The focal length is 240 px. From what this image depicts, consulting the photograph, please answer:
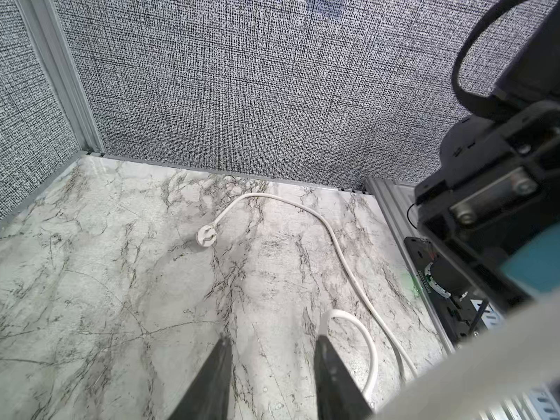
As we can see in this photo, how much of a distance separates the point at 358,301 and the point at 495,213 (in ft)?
1.043

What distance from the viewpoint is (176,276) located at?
350 millimetres

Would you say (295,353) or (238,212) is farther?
(238,212)

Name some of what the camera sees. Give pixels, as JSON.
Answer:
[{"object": "cord", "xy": [339, 250]}]

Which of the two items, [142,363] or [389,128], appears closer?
[142,363]

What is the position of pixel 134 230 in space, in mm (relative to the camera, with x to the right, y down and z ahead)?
(-251, 34, 391)

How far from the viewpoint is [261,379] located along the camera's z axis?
0.283 metres

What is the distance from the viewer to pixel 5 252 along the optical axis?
320 mm

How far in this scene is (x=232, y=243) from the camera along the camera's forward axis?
0.415 metres

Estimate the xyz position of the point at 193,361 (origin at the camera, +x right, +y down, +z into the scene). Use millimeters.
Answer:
(-107, 175, 280)

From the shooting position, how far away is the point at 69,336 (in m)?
0.269

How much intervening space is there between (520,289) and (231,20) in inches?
20.62

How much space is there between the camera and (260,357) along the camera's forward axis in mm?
300

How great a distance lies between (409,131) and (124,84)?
657mm

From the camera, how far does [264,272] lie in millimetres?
387

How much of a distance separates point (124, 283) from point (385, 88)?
1.974ft

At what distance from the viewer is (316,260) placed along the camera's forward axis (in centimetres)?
42.8

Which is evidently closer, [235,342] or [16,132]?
[235,342]
